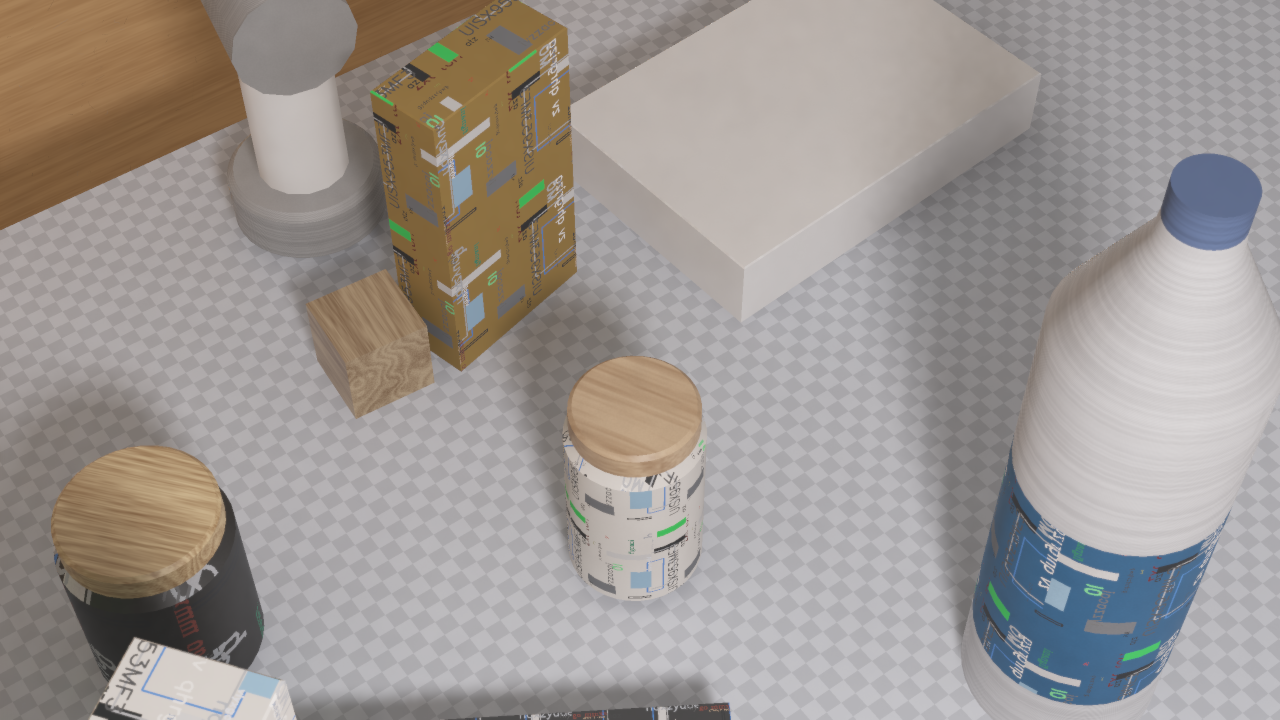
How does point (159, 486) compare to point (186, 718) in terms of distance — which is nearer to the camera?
point (186, 718)

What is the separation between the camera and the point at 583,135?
102.9 centimetres

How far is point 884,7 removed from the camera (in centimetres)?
109.5

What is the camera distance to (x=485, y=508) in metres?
0.93

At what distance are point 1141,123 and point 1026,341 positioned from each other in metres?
0.19

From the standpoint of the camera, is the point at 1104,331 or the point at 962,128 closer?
the point at 1104,331

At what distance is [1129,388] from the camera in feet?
2.17

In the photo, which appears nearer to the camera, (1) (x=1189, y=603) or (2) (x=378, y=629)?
(1) (x=1189, y=603)

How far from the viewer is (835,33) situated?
1081 millimetres

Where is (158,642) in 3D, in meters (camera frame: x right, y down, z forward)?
(-0.205, 0.120, 0.806)

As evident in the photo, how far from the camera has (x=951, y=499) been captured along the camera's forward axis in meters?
0.93

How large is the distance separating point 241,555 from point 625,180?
31.2 centimetres

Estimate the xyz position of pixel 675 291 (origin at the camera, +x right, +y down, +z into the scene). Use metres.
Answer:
(0.019, -0.037, 1.014)

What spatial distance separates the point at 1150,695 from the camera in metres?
0.84

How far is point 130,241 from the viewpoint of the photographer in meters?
1.04

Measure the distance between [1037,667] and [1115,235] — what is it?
325 mm

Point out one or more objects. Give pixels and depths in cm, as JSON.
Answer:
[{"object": "jar", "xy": [634, 477], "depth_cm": 81.2}]

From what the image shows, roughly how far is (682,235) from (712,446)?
0.12 metres
